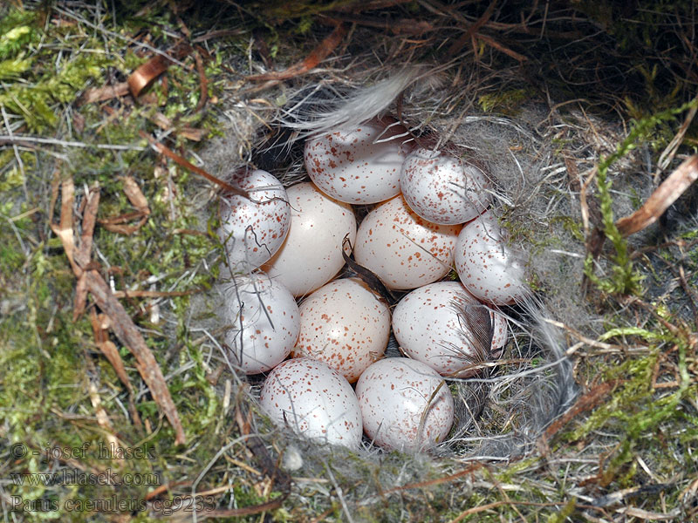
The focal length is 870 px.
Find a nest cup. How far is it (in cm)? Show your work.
Position in the image: (517, 206)
Edge pixels: (381, 80), (542, 432)
Size in pixels = √((542 - 381)² + (432 - 80)²) = 387 px
Real size ≈ 5.6 cm
Depth = focal length × real size / size in pixels = 870 × 5.6 / 387 = 12.6 cm
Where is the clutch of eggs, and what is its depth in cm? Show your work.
Position in the image: (349, 304)
Edge pixels: (341, 443), (393, 121)
Size in pixels = √((393 - 341)² + (443 - 121)²) = 326 px
Real size ≈ 4.9 cm
Depth = focal length × real size / size in pixels = 870 × 4.9 / 326 = 13.1 cm
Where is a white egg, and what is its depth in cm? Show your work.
Position in the image: (312, 241)
Edge pixels: (295, 295), (326, 196)
Size in pixels = √((326 - 295)² + (295 - 196)²) = 104 px
Real size ≈ 1.7 cm
Depth = focal length × real size / size in pixels = 870 × 1.7 / 104 = 14.2 cm
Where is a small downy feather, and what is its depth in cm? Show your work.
Position in the image: (350, 105)
Edge pixels: (290, 128), (430, 72)
Size in pixels = √((430 - 290)² + (128 - 72)²) = 151 px
Real size ≈ 2.1 cm
Depth = focal length × real size / size in pixels = 870 × 2.1 / 151 = 12.1 cm
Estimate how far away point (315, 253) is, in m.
0.137
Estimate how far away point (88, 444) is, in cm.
10.6
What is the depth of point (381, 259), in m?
0.138
